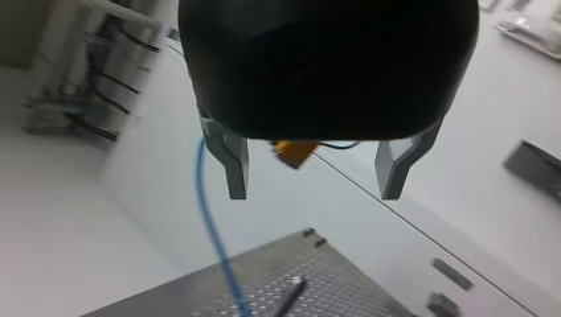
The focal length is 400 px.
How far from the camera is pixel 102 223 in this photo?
5.011ft

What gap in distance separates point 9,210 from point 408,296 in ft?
4.26

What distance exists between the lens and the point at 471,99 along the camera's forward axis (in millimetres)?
1300

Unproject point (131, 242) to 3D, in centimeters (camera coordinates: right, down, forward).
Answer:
(-58.0, 27.0, 152.4)

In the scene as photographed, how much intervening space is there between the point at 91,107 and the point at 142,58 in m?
0.35

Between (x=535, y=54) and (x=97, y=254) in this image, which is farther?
(x=97, y=254)

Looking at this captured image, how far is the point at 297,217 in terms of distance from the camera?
1311 millimetres

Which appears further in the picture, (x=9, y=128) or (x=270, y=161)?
(x=9, y=128)

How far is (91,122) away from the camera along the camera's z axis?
78.69 inches

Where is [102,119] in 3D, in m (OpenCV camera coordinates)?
(-0.902, -0.256, 1.994)

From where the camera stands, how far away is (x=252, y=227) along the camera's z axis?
4.563 ft

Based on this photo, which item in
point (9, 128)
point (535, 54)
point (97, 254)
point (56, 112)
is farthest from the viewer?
point (56, 112)

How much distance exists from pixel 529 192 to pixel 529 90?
311 millimetres

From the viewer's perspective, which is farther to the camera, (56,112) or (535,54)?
(56,112)

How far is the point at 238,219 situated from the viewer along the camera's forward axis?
4.641 feet

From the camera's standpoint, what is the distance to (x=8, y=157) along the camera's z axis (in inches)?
61.38

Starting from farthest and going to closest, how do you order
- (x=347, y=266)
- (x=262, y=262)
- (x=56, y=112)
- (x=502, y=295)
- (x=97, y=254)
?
(x=56, y=112), (x=97, y=254), (x=502, y=295), (x=347, y=266), (x=262, y=262)

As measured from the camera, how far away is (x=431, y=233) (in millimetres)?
1152

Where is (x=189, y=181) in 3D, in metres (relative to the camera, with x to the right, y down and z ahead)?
(-0.358, 0.039, 1.511)

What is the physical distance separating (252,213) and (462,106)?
782mm

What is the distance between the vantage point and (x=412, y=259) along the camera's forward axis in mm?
1151

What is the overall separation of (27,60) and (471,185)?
239.8 centimetres

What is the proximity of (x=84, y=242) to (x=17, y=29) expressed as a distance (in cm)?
146.9
